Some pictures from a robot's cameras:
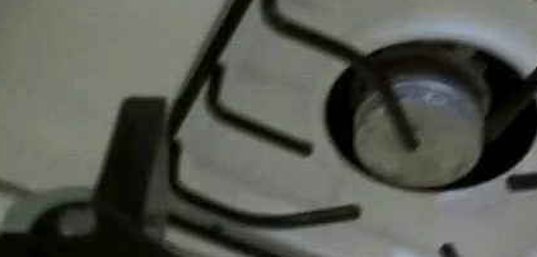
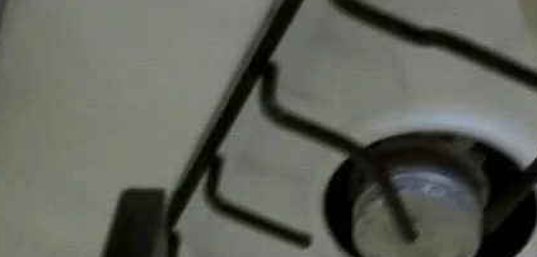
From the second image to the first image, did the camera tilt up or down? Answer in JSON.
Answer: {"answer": "down"}
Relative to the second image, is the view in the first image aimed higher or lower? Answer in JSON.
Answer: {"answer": "lower"}
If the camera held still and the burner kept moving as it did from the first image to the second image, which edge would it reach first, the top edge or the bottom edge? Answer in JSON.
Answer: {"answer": "the bottom edge"}
